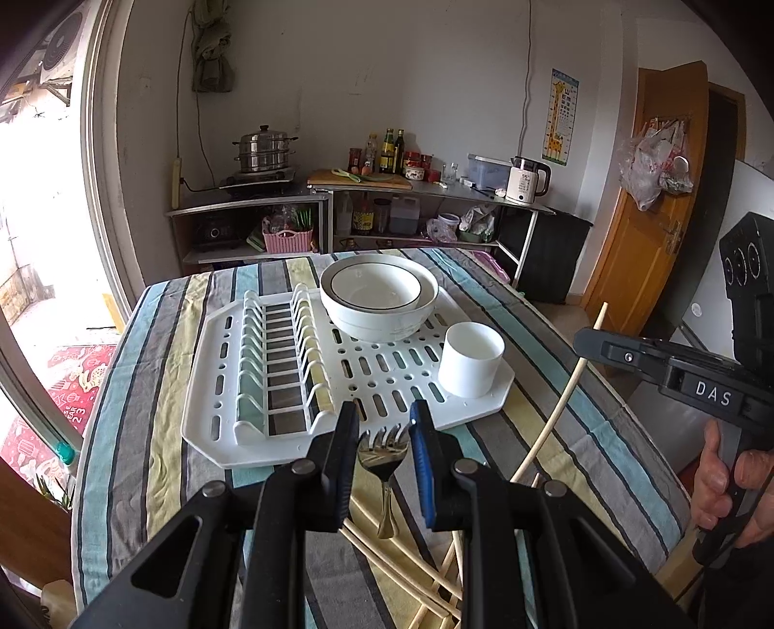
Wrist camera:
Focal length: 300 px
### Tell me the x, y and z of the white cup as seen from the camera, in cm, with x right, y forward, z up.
(10.9, 34.2, -1.8)

